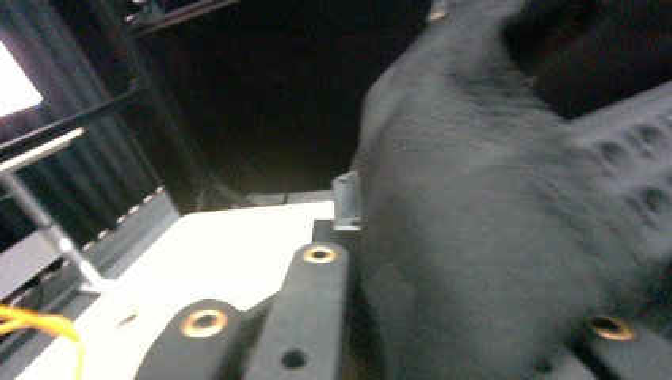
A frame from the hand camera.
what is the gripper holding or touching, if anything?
some dark grey fabric
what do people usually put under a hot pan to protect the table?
a trivet
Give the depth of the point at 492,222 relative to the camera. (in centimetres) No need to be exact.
About 6 centimeters.
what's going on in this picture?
a dark gripper with brass-coloured fittings has a bunch of dark grey fabric right up close, with a white tabletop, a black backdrop and a bit of yellow cable around it.
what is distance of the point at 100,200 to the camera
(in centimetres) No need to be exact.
The camera is 211 centimeters from the point at 100,200.
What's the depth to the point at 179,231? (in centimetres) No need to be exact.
I'd say 63 centimeters.
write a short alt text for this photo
a blurry close-up from a gripper camera showing dark grey fabric above a white surface.
